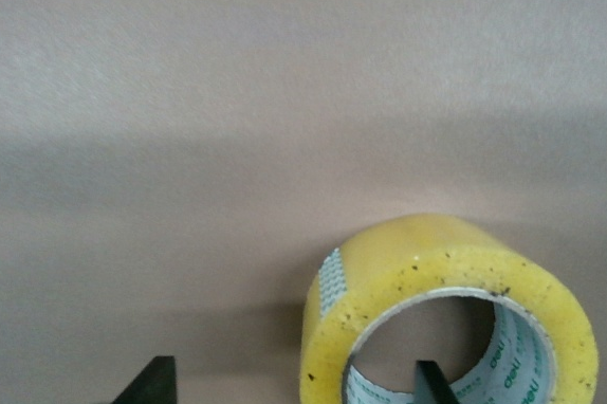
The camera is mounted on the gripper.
[request] What lateral and vertical jog brings the TCP onto the line toward the tape in centimetres? Format: JSON Use signs: + is right and down.
[reply] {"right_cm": 9.3, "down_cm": -0.4}
